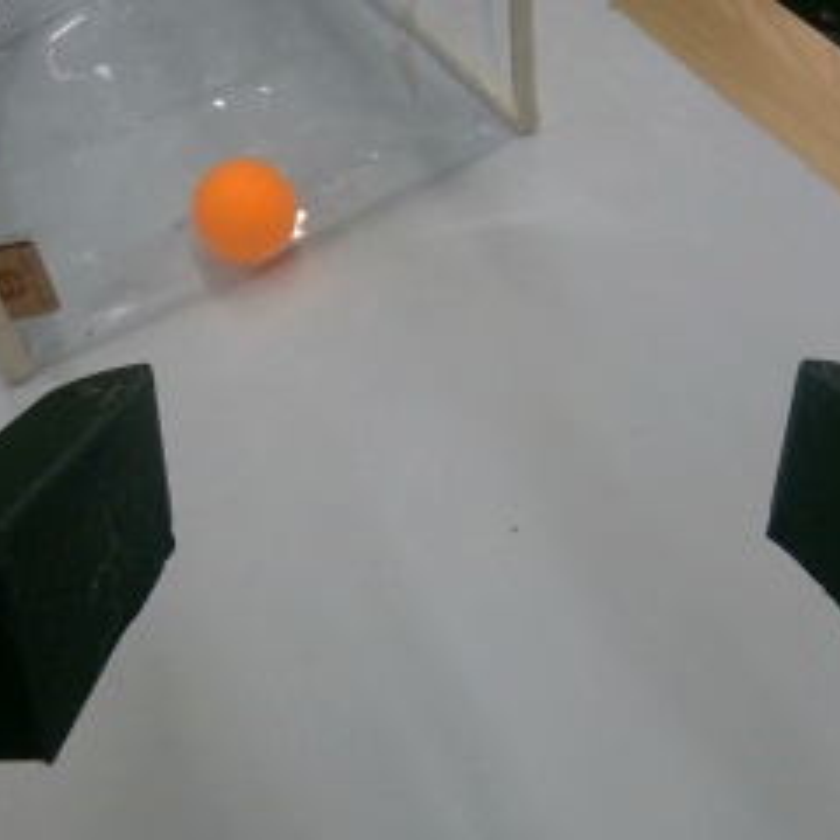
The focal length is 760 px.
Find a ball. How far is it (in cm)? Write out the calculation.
Pixel: (246, 211)
Edges: (229, 163), (262, 263)
Size in pixels = sqrt((262 - 229)^2 + (263 - 163)^2) = 105 px
Actual size: about 3.9 cm
Depth = focal length * actual size / size in pixels = 760 * 3.9 / 105 = 28.2 cm
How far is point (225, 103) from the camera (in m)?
0.361
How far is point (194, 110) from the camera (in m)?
0.359
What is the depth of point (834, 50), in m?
0.400
